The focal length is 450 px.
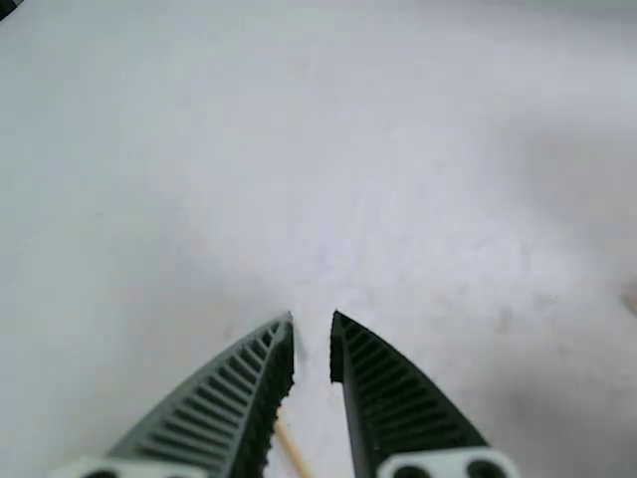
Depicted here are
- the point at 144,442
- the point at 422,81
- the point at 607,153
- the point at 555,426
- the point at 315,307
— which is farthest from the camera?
the point at 422,81

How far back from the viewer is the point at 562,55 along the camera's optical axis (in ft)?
1.024

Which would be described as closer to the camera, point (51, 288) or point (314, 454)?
point (314, 454)

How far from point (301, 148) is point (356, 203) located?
0.056 m

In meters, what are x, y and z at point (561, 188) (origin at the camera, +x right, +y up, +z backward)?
(0.136, 0.029, -0.253)

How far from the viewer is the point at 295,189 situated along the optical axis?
269 millimetres

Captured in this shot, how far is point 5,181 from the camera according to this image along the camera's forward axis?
29.2 centimetres

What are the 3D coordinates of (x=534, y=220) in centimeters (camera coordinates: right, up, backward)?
(11.7, 1.1, -24.4)

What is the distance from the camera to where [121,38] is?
0.363m

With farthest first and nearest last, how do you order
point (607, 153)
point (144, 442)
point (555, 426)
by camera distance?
point (607, 153) → point (555, 426) → point (144, 442)

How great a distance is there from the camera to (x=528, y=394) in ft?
0.652

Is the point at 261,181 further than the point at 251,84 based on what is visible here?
No

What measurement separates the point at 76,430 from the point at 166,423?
15.7 cm

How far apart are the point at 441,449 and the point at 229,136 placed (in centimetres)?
25.3

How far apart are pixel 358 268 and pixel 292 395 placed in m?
0.073

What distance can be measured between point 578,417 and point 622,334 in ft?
0.155

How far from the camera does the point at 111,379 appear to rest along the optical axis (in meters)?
0.218

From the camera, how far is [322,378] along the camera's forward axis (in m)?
0.209

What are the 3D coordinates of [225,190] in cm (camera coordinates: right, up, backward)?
(-5.7, 3.0, -27.3)

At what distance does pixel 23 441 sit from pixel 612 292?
0.945 feet

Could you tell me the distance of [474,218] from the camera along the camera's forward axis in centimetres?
24.8

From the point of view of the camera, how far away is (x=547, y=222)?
0.243 meters

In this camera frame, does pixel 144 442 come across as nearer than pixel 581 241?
Yes
